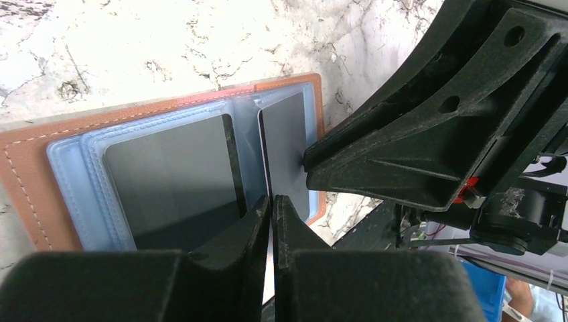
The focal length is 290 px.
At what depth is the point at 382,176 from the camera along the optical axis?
161 millimetres

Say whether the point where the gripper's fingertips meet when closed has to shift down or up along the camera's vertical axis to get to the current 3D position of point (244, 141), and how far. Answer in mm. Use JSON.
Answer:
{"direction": "up", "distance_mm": 30}

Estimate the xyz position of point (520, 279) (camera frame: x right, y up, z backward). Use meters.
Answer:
(0.496, -0.243, -0.609)

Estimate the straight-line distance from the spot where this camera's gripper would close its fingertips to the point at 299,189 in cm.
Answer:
3.5

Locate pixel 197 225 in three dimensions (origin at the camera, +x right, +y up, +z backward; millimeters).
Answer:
(-41, -28, -134)

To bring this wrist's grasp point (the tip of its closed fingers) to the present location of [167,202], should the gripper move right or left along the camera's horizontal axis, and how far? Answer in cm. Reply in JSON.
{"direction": "left", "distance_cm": 4.2}

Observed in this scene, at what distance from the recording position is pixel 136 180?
110 millimetres

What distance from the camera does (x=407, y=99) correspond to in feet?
0.525

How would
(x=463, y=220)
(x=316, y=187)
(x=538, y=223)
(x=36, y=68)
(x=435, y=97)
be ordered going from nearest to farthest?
(x=36, y=68) → (x=435, y=97) → (x=316, y=187) → (x=538, y=223) → (x=463, y=220)

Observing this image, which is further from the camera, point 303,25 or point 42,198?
point 303,25

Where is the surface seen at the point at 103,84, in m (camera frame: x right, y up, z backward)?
(-0.064, 0.028, -0.100)

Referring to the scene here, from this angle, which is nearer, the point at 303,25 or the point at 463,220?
the point at 303,25

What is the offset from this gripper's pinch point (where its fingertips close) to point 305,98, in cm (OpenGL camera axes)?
(1.8, 5.8, -2.8)

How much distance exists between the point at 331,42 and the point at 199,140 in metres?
0.119

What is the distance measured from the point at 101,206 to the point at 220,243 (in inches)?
2.03

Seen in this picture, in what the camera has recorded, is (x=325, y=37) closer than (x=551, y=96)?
No

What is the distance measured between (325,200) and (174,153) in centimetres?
13.4

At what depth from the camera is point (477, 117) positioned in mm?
136

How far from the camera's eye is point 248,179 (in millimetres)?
154

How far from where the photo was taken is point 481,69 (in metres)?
0.120

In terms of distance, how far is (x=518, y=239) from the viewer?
0.322 metres

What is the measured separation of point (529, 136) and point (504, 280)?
0.759 metres

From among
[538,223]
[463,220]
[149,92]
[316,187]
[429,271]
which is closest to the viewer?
[429,271]

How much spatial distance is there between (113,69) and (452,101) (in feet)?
0.454

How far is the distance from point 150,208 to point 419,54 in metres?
0.153

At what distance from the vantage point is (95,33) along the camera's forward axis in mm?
96

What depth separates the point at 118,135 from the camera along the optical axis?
0.342 feet
